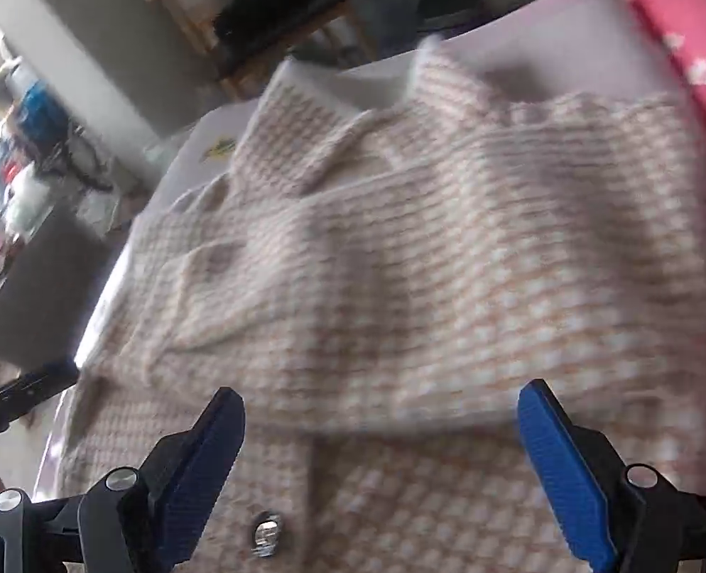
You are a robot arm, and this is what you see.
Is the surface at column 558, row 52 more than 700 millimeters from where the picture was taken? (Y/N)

N

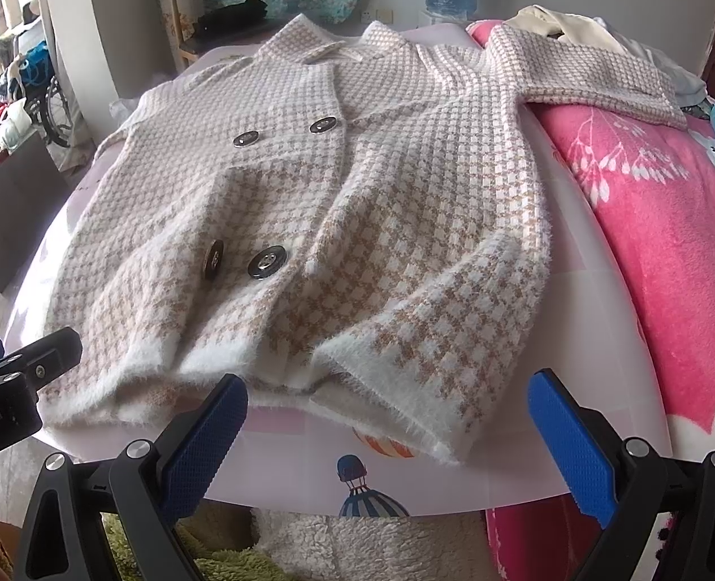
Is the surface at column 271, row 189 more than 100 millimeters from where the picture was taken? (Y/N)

Y

